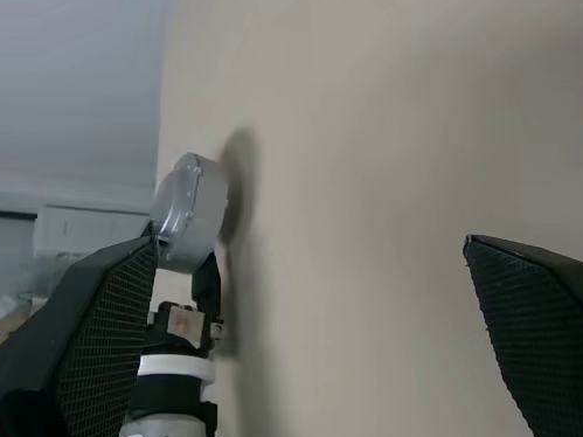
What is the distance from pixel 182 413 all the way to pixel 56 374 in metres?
0.233

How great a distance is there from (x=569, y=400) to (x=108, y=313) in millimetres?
71

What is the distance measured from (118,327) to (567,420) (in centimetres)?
7.1

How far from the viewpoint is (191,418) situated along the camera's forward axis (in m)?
0.267

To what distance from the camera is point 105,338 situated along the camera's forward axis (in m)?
0.070

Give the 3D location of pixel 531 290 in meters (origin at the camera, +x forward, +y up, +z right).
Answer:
(0.082, -0.012, 0.041)

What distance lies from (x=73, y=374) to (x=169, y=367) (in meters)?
0.232

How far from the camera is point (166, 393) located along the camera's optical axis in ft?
0.878

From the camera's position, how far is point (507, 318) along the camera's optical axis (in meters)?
0.089

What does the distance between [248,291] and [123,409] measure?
0.266m

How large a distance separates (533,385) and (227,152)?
13.30 inches

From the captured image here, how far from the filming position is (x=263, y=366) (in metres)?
0.317

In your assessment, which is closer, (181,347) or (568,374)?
(568,374)

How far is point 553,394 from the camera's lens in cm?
7.7

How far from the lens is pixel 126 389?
80 millimetres

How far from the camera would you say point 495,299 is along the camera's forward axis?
9.3 cm

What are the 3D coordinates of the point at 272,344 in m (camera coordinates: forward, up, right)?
(0.305, -0.082, -0.013)

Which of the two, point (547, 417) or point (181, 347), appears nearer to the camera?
point (547, 417)

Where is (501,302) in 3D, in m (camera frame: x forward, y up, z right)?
(0.091, -0.016, 0.040)

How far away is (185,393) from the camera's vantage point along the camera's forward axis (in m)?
0.274
